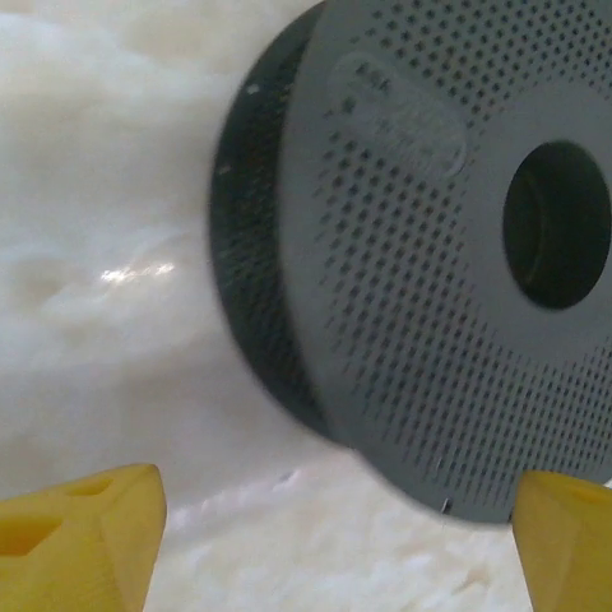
Measured along the approach axis, the fingertips are short of the wide black perforated plastic spool at 499,175 by 0.077 metres.
The arm's lateral step to align the jaws with the wide black perforated plastic spool at 499,175 is 0.046 metres to the right.
To point straight at the wide black perforated plastic spool at 499,175, the robot's hand shifts in its camera picture up.
